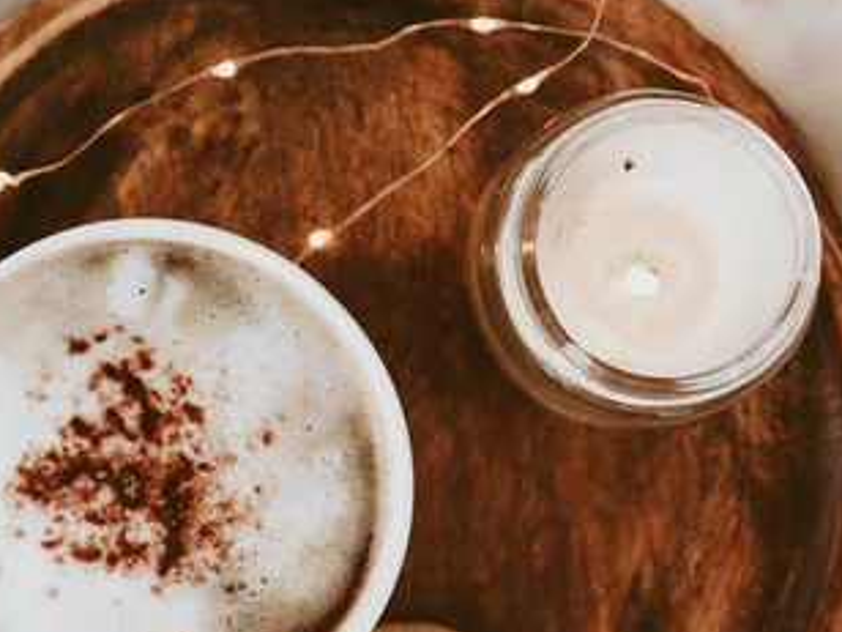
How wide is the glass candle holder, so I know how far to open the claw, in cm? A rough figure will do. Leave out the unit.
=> 6
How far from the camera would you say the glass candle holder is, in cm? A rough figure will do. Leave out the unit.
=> 47
